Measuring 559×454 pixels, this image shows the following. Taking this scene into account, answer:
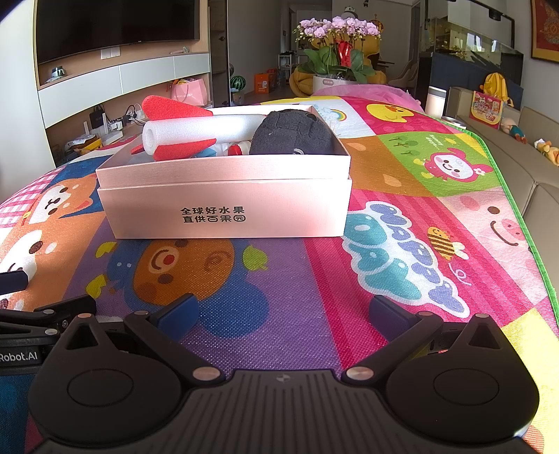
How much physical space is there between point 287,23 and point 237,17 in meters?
2.511

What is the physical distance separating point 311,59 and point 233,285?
1.243m

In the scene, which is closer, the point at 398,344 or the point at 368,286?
the point at 398,344

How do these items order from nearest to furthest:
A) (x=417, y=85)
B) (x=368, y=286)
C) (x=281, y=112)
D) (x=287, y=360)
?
1. (x=287, y=360)
2. (x=368, y=286)
3. (x=281, y=112)
4. (x=417, y=85)

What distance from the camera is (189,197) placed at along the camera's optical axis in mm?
181

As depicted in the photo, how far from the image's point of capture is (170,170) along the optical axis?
168 mm

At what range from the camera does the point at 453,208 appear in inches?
10.95

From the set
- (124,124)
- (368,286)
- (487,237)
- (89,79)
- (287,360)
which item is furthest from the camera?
(124,124)

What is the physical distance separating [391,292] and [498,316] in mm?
104

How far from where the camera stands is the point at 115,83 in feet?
3.550

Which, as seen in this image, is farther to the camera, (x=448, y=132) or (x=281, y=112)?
(x=448, y=132)

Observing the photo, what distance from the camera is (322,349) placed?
131 millimetres

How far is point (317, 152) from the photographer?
190 millimetres

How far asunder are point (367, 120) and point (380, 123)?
3.0 centimetres

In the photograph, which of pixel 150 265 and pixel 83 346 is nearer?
pixel 83 346

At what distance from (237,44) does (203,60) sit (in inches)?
63.79

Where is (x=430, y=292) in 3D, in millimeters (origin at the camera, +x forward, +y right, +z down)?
(165, 108, 41)

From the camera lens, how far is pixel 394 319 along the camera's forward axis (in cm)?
10.1

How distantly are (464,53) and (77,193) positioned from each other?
271.2 centimetres

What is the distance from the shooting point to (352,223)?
22.3cm

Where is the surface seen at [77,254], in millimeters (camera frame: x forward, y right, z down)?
(186, -191, 18)

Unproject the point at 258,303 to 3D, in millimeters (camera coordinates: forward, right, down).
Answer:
(157, -15, 42)

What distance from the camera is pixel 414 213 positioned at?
0.853 ft
